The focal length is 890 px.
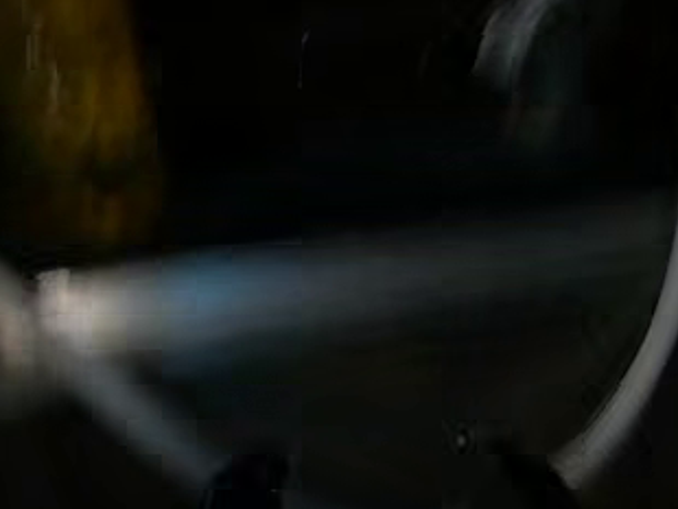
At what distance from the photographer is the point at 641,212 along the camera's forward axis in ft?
1.08

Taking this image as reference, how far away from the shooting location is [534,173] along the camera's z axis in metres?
0.34

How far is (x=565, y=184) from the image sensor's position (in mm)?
339

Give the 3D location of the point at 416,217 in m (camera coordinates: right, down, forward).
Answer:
(0.029, -0.013, 0.334)

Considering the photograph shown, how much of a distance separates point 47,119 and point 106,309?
84 mm

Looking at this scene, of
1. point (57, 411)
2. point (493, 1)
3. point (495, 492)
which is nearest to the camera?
point (495, 492)

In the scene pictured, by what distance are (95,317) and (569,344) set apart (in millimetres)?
180

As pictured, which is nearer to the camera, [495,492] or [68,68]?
[495,492]

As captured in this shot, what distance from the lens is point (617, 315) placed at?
33.9 cm

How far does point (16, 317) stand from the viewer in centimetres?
31.2

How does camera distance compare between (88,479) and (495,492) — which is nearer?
(495,492)

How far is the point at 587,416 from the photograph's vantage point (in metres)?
0.34

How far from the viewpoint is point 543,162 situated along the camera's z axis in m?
0.34

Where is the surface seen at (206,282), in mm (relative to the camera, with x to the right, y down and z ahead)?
(-49, 11, 324)

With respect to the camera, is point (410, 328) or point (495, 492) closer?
point (495, 492)

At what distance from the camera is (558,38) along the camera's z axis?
329mm

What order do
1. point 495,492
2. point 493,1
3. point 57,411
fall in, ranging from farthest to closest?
point 493,1, point 57,411, point 495,492

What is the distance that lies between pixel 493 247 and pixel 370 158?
0.07 metres

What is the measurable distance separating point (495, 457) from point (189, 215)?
26.5cm

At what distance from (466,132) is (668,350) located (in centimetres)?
11.5

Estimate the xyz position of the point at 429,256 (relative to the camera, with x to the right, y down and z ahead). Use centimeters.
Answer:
(3.3, 0.1, 32.7)

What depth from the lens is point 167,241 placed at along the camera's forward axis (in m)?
0.34

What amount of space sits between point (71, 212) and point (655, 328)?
8.96 inches
